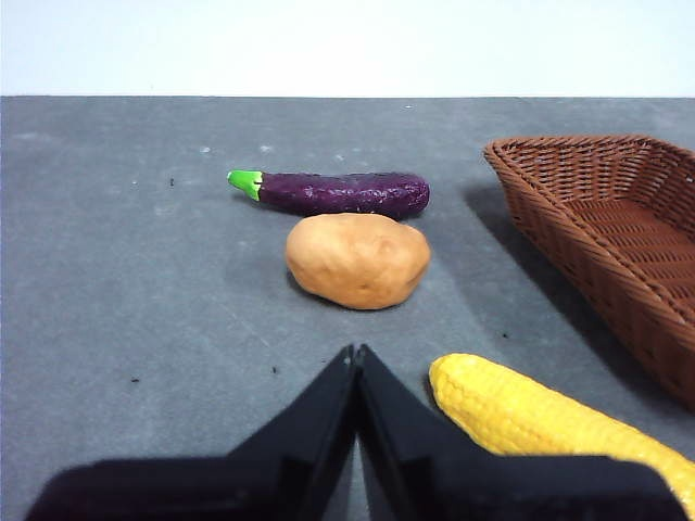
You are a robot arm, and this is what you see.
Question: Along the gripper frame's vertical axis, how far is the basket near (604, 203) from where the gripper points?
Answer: 4.2 centimeters down

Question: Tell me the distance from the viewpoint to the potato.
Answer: roughly 29.6 centimeters

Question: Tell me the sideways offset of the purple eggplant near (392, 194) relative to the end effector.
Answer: 3.0 centimeters to the right

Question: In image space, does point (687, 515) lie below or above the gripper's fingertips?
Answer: below

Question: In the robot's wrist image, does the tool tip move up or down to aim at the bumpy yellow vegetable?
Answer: down

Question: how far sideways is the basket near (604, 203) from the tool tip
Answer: 23.4 centimeters to the right

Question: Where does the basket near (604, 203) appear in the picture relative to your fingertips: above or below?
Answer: above

